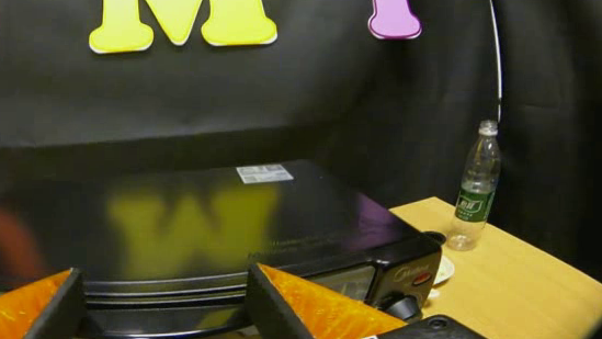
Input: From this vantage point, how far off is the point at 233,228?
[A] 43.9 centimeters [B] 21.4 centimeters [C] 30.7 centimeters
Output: B
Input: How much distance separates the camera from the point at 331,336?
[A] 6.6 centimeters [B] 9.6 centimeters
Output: B
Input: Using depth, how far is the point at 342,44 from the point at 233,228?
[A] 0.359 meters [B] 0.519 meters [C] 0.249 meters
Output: B
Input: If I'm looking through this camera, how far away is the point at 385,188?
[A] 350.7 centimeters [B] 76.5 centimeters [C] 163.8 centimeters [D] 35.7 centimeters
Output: B
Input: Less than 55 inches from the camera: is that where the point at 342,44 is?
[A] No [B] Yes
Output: B
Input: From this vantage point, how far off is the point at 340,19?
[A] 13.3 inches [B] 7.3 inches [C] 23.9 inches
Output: C
